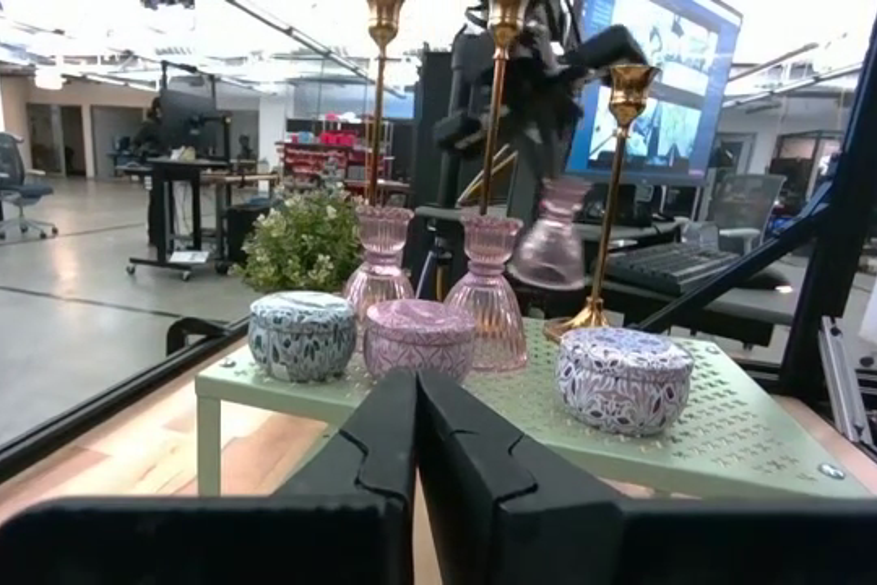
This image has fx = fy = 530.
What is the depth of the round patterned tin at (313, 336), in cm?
32.8
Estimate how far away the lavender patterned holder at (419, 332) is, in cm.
31.8
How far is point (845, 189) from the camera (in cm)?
58.2
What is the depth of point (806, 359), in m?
0.638
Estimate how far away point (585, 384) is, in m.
0.290
